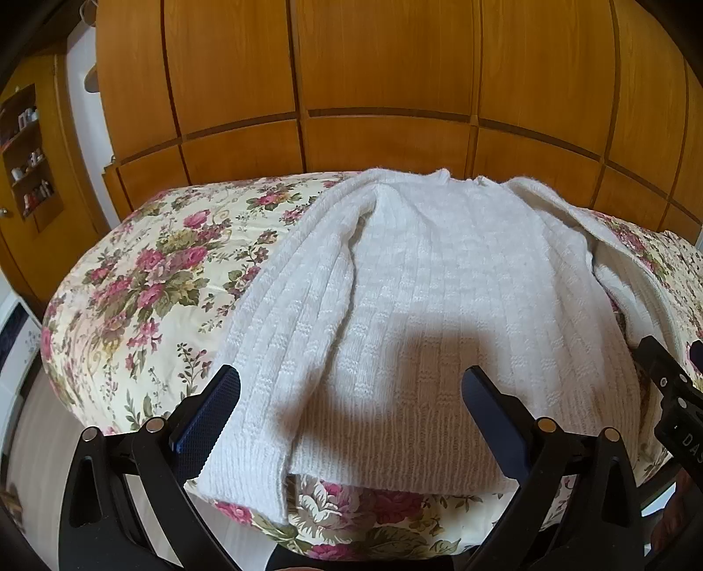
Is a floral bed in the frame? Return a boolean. true
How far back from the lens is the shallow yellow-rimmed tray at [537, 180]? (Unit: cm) shallow yellow-rimmed tray not found
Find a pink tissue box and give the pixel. not in view
